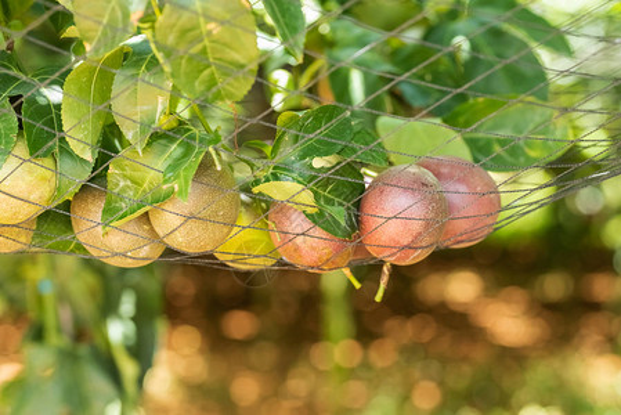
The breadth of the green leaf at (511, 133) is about 2.0 inches.
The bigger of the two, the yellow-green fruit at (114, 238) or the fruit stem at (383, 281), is the yellow-green fruit.
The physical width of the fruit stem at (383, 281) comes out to 0.2 inches.
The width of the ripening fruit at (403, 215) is 2.4 inches.
